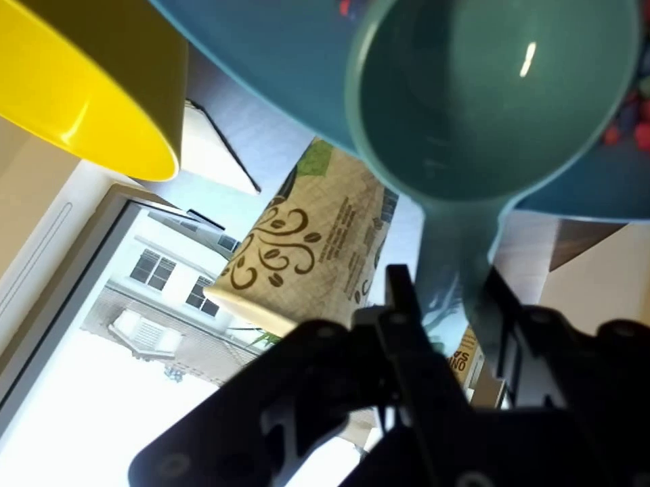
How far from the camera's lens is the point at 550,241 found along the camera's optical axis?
0.314 metres

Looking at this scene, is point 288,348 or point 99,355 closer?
point 288,348

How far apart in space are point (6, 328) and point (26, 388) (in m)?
0.176

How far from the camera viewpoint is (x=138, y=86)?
0.665 ft

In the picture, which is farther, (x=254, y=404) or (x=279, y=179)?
(x=279, y=179)

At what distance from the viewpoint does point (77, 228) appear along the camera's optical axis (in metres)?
1.561

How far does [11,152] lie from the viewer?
5.146ft

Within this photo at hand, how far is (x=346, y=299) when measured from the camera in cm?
25.0

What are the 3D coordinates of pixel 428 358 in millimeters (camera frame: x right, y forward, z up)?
(21, 101, -24)

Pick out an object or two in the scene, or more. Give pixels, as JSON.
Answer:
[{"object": "teal scoop", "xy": [487, 108]}]

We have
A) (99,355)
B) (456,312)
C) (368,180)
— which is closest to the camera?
(456,312)

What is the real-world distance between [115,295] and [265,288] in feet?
6.033

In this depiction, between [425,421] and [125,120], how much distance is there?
0.914 ft

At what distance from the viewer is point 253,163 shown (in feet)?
1.322

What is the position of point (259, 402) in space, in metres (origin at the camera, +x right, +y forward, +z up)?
(-0.012, 0.096, -0.030)

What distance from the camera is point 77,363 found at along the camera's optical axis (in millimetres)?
1724

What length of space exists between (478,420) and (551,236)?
0.256 meters

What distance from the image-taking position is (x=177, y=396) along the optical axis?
6.060 feet
